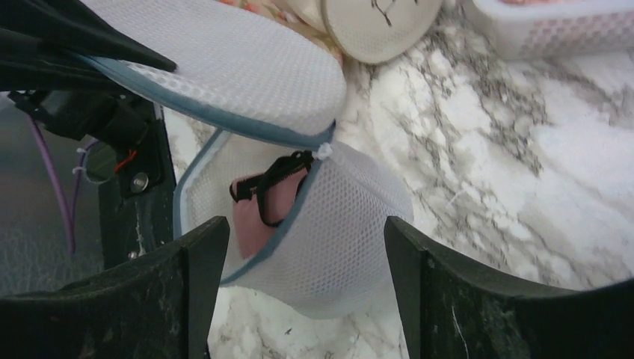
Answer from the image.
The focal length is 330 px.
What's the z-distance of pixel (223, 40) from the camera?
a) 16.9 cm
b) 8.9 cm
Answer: a
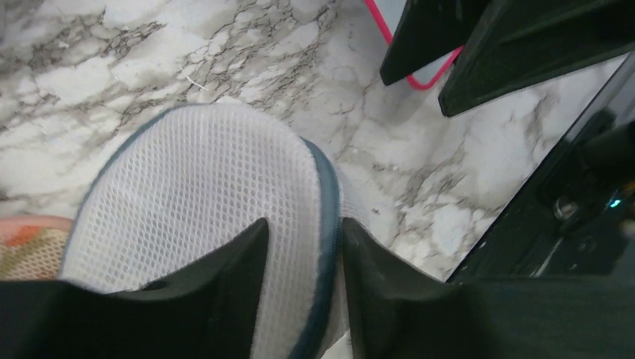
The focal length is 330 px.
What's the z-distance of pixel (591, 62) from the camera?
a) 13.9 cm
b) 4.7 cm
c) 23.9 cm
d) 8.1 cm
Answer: a
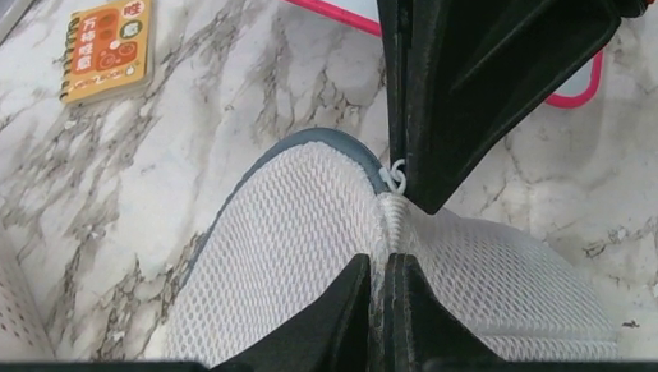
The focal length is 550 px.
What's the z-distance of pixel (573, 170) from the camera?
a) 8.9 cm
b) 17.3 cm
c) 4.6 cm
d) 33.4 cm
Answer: d
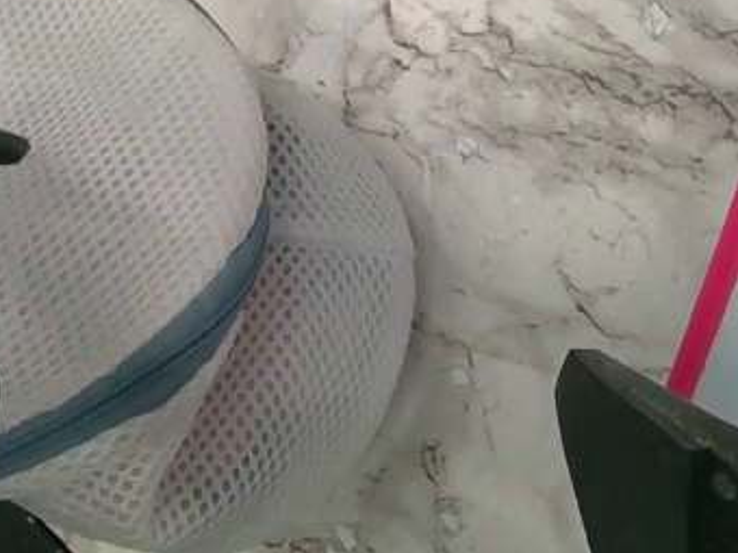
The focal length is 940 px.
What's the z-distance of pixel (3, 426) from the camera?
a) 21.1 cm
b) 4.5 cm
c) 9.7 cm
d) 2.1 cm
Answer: a
